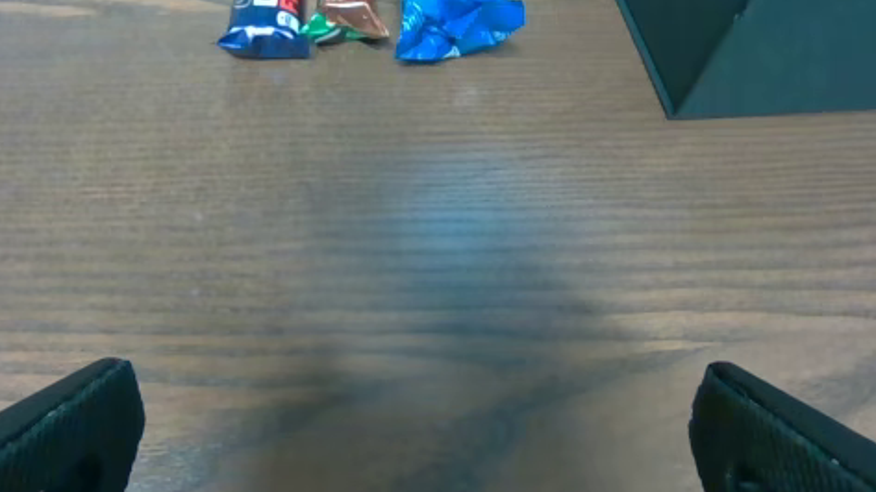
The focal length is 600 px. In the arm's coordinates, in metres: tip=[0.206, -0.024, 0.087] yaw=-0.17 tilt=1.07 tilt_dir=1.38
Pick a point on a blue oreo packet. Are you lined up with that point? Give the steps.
Blue oreo packet: pixel (463, 19)
Spot straight below the gripper: (389, 488)
Offset right in the image ≈ 0.026 m
Offset up in the image ≈ 0.176 m
Image right, in the arm's axes = (cos(yaw), sin(yaw)) = (cos(-0.17), sin(-0.17)) = (0.986, -0.169)
Image up, in the arm's axes = (-sin(yaw), cos(yaw)) = (0.169, 0.986)
Move = offset right × image right + offset up × image up = 0.026 × (0.986, -0.169) + 0.176 × (0.169, 0.986) = (0.055, 0.169) m
Target = tip + move = (0.206, -0.024) + (0.055, 0.169) = (0.261, 0.145) m
Distance to move = √(0.055² + 0.169²) = 0.178 m
Lined up (within 0.02 m)? 0.178 ≥ 0.02, so no
